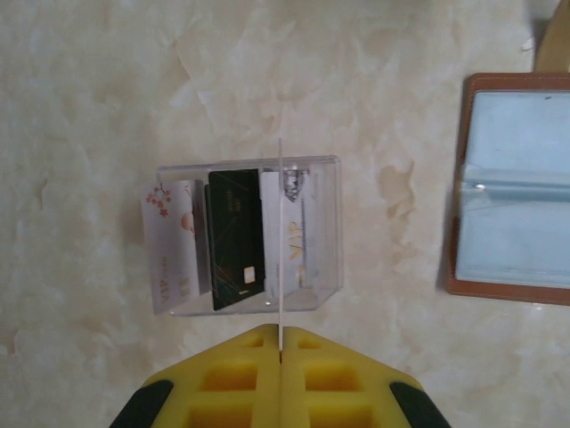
lateral delta fingertips to the credit card near x=232, y=191
Answer: 33 millimeters to the left
Is the credit card near x=232, y=191 still farther away than 71 millimeters along the line the tool tip is pointing? Return a boolean.
Answer: true
